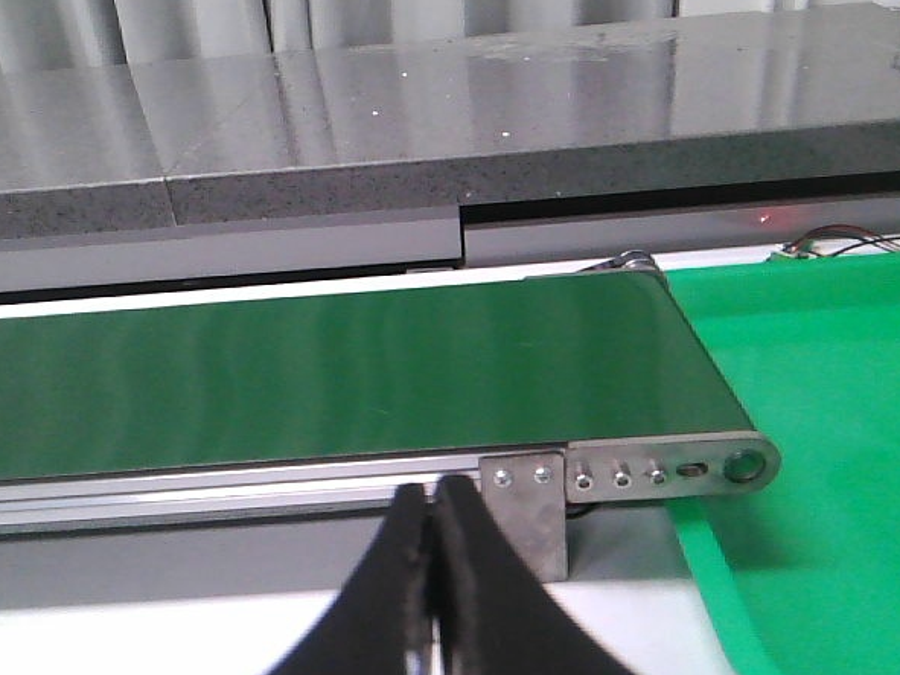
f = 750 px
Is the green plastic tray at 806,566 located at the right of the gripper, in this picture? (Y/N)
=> Y
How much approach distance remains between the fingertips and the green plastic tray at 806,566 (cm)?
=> 16.5 cm
